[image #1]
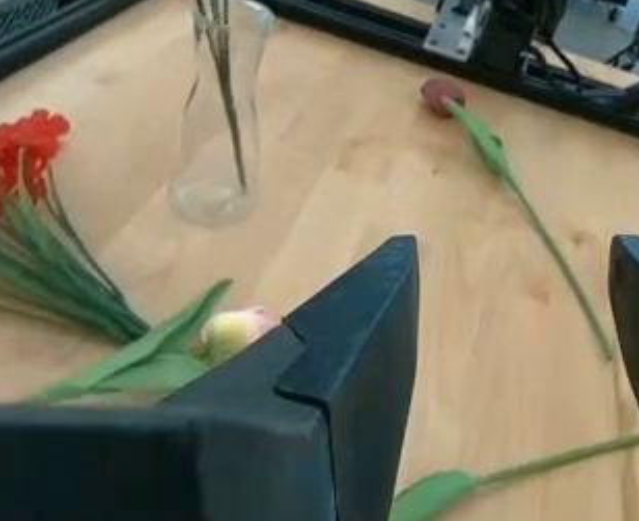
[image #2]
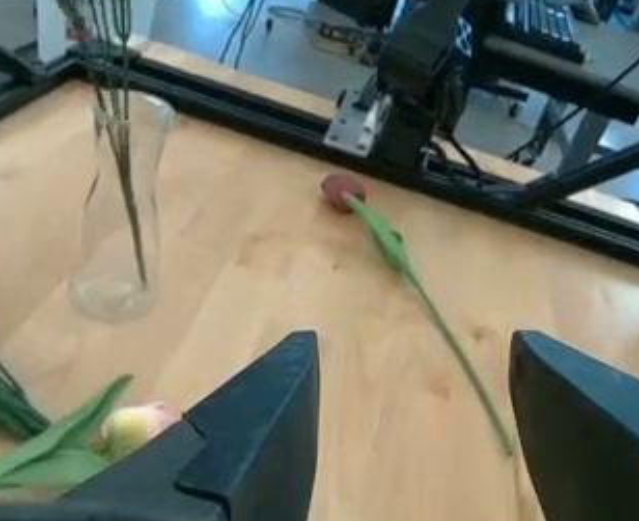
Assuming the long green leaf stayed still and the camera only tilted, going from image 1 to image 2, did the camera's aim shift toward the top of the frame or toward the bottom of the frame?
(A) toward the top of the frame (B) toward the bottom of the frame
A
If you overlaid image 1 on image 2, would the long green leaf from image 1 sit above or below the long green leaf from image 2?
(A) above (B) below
A
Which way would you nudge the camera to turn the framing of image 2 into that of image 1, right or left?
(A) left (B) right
A
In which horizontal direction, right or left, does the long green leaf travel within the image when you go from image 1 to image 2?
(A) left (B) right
A
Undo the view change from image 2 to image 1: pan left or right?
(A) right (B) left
A
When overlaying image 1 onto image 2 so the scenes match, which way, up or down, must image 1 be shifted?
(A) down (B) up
A
